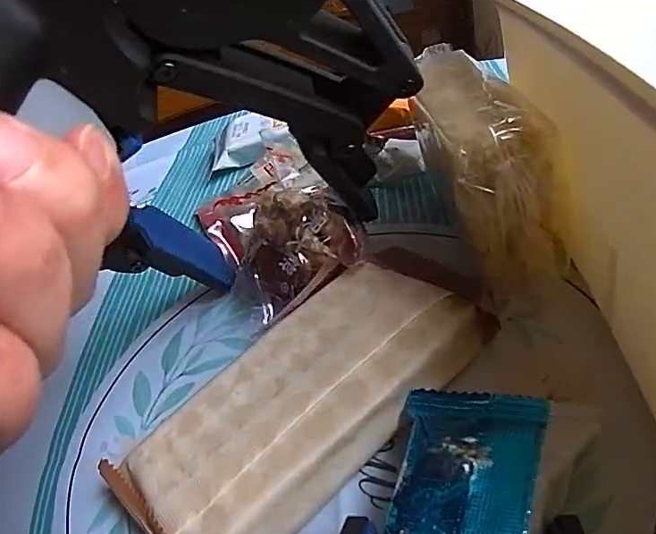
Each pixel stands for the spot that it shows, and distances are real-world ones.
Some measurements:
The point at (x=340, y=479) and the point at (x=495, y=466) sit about 4.9 centimeters from each other.
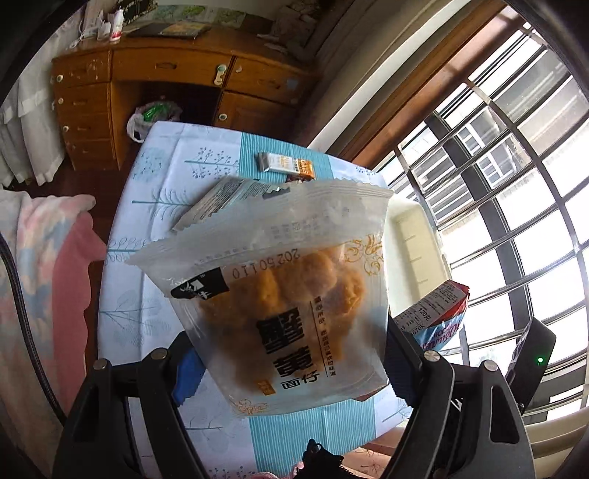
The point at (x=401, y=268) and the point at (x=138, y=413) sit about 59.2 centimeters from each other.
